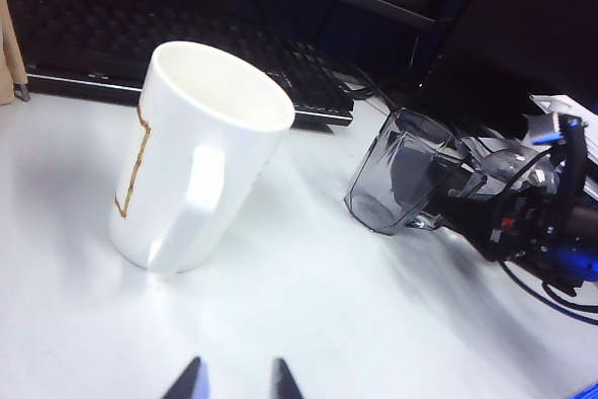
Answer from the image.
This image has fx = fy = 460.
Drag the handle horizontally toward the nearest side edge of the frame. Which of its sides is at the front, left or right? Left.
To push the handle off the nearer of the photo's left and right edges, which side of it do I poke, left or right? Right.
